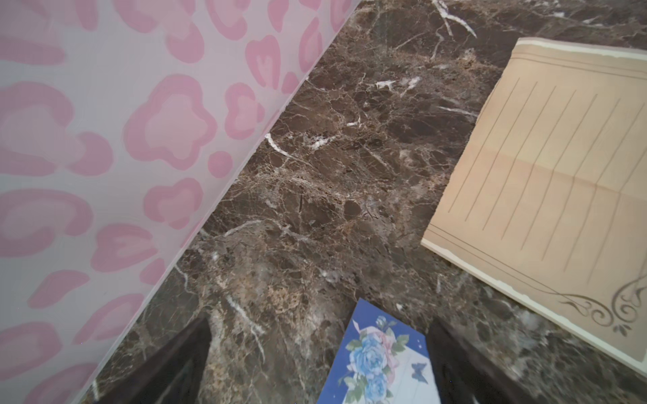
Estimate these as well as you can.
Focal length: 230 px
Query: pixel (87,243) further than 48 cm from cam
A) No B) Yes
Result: A) No
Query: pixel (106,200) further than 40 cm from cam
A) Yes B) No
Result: B) No
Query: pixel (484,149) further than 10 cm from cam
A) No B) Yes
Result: B) Yes
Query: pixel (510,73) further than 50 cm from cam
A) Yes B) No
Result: B) No
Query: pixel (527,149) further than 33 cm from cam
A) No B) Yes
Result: A) No
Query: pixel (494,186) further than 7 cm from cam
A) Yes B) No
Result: A) Yes
